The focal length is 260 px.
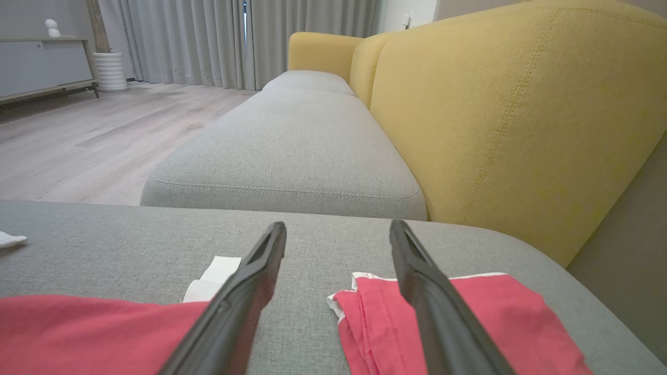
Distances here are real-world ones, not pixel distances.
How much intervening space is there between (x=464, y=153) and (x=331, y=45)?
229.0cm

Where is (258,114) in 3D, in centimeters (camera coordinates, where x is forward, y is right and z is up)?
(76.0, -22.3, 27.8)

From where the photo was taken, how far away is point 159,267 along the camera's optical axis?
0.722ft

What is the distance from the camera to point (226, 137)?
1.898 ft

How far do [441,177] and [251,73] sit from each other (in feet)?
10.99

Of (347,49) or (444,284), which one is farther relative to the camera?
(347,49)

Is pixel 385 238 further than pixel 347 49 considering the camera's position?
No

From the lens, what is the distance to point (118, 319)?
164 mm

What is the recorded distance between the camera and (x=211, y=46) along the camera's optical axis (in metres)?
2.99

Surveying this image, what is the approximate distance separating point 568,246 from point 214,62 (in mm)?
3719

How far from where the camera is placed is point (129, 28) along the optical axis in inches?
111.83

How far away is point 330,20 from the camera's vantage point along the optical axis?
2.91m

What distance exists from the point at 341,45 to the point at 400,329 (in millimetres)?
2592

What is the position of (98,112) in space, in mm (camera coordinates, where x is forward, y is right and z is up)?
(1911, -1813, 740)

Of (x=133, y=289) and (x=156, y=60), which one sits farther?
(x=156, y=60)

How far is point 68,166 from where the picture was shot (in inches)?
44.77

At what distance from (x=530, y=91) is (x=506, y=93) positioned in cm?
2.9

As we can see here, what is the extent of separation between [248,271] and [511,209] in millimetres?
486

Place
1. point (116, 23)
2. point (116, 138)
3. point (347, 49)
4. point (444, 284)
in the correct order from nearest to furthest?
point (444, 284), point (116, 138), point (347, 49), point (116, 23)

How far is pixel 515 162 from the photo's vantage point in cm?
39.5

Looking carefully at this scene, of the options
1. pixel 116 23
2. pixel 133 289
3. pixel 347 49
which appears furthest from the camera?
pixel 116 23

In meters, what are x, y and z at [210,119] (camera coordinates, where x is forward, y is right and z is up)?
(1.983, -0.960, 0.693)

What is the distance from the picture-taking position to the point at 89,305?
0.17 metres
